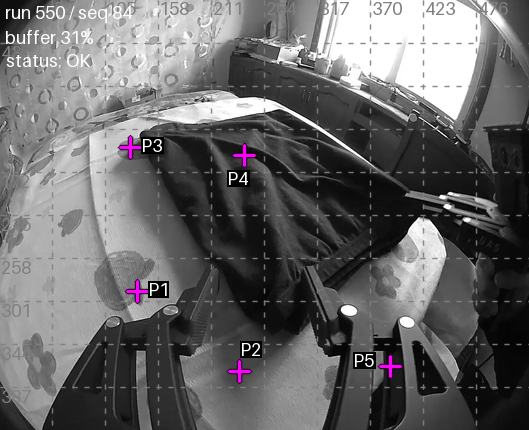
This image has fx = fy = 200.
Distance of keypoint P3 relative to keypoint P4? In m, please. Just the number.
0.173
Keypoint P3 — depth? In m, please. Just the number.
0.235
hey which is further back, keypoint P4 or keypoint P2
keypoint P4
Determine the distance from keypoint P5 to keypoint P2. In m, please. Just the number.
0.089
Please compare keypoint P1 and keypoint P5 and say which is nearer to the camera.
keypoint P5
